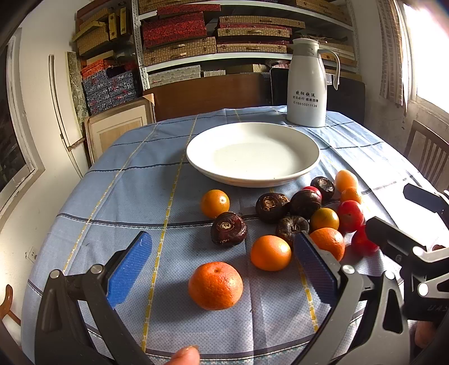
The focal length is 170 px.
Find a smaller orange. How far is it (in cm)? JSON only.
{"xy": [215, 200], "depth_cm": 20.9}
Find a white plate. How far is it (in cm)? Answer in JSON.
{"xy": [247, 155], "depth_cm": 34.4}
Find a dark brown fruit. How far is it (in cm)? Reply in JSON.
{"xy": [228, 230], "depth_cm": 18.4}
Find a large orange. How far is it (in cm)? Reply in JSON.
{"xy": [215, 284], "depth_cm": 11.7}
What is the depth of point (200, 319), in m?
0.122
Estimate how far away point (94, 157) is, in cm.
114.9
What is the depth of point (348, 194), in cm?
19.2
